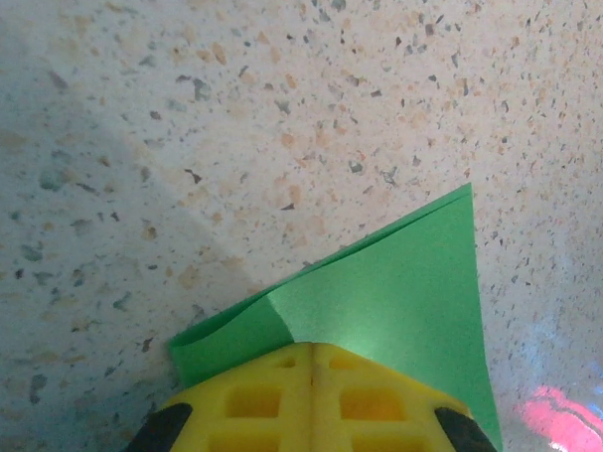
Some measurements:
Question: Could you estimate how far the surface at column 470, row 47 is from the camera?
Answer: 4.2 inches

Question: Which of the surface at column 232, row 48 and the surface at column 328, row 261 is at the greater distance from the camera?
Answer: the surface at column 328, row 261

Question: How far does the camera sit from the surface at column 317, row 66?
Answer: 3.2 inches

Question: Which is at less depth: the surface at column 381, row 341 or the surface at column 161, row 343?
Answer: the surface at column 161, row 343

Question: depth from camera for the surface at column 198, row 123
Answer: 2.7 inches

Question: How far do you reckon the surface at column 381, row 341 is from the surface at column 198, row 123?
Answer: 3.0 inches

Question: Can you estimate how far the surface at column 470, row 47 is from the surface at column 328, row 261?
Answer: 2.8 inches

